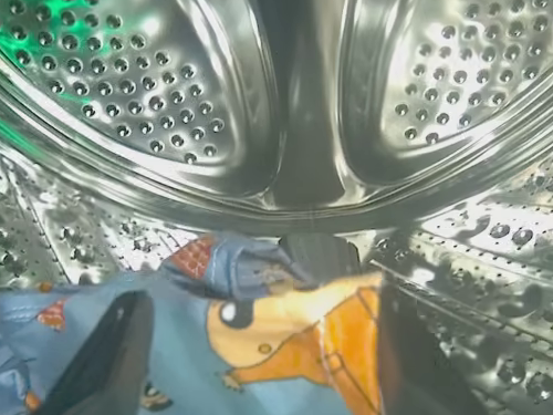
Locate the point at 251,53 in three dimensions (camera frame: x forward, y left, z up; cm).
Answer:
(34.4, 1.6, 9.7)

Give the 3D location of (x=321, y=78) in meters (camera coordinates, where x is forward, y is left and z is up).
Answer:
(0.342, -0.028, 0.081)

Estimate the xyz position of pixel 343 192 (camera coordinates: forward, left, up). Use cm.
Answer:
(40.2, -4.9, 1.1)

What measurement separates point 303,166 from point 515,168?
0.471 ft

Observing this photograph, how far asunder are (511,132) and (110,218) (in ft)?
0.89

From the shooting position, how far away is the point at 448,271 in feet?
1.17

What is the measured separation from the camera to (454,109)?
368 millimetres

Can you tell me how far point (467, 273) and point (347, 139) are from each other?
11.8 centimetres

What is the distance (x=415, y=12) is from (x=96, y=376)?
30.2cm

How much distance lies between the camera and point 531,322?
302mm

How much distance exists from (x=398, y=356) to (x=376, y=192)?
325 mm

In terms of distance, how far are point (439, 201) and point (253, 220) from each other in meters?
0.13

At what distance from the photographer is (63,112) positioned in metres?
0.36

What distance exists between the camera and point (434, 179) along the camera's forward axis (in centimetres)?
39.4

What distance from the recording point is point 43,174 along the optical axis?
342 millimetres

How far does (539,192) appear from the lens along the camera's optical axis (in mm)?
348

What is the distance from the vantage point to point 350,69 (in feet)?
1.10

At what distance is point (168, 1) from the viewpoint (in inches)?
12.96
